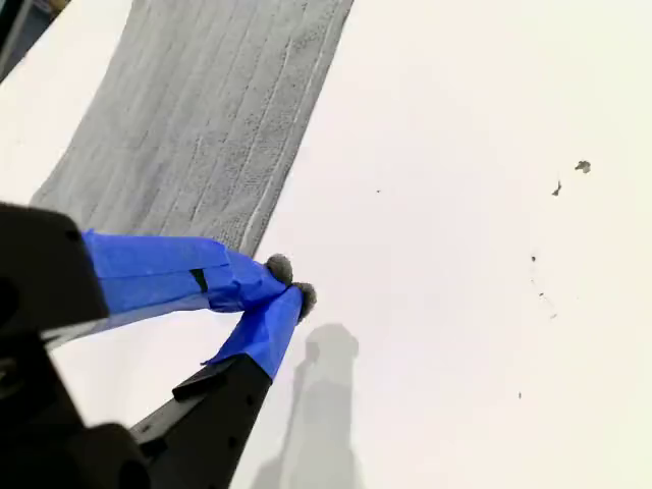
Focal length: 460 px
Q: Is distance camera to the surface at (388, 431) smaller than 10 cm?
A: no
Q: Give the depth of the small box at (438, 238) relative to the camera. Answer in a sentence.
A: I can't find the small box in this picture.
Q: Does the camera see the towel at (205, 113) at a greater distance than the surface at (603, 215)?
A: yes
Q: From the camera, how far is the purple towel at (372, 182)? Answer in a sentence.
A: I don't see a purple towel.
